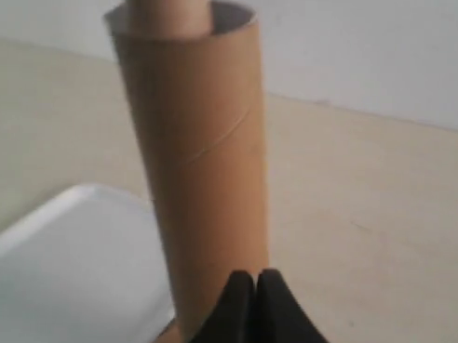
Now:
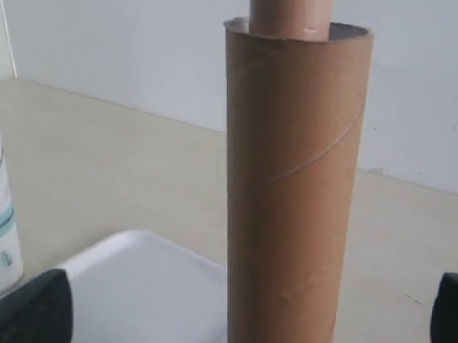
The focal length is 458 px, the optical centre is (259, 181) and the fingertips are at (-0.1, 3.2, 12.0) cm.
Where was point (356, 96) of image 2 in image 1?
[249, 83]
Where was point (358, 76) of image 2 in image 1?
[249, 64]
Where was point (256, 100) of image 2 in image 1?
[148, 95]
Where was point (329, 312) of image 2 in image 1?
[255, 267]
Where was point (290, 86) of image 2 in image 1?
[178, 82]
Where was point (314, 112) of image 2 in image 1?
[207, 105]
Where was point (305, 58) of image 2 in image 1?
[187, 56]
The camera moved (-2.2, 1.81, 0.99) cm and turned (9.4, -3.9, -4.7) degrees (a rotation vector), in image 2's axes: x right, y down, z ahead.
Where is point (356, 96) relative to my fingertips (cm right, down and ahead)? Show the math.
In image 1: (249, 83)
Lens distortion: small
Corrected for the turn = (249, 83) rotated by (-9.4, 3.9, 4.7) degrees = (285, 160)
Disparity in x = 285 - 356 = -71 px
Pixels from centre = 285 - 259 = 26 px
Depth = (focal length * move right - pixels from centre * move ahead) / disparity = (458 * (-2.2) - 26 * 0.99) / (-71) = (-1007.6 - 25.74) / (-71) = -1033.34 / (-71) = 14.6 cm
Right of the camera = (x - centre x) * depth / focal length = (356 - 259) * 14.6 / 458 = 3.1 cm
Down from the camera = (y - centre y) * depth / focal length = (96 - 181) * 14.6 / 458 = -2.7 cm
From the fingertips = (right, down, depth) - fingertips = (3.1, -2.7, 14.6) - (-0.1, 3.2, 12.0) = (3.2, -5.9, 2.6) cm
Between the fingers? no
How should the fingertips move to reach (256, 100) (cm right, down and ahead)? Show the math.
In image 1: (148, 95)
Lens distortion: small
Corrected for the turn = (148, 95) rotated by (-9.4, 3.9, 4.7) degrees = (186, 164)
Disparity in x = 186 - 256 = -70 px
Pixels from centre = 186 - 259 = -73 px
Depth = (focal length * move right - pixels from centre * move ahead) / disparity = (458 * (-2.2) - (-73) * 0.99) / (-70) = (-1007.6 - (-72.27)) / (-70) = -935.33 / (-70) = 13.4 cm
Right of the camera = (x - centre x) * depth / focal length = (256 - 259) * 13.4 / 458 = -0.1 cm
Down from the camera = (y - centre y) * depth / focal length = (100 - 181) * 13.4 / 458 = -2.4 cm
From the fingertips = (right, down, depth) - fingertips = (-0.1, -2.4, 13.4) - (-0.1, 3.2, 12.0) = (0.0, -5.6, 1.4) cm
Between the fingers? no
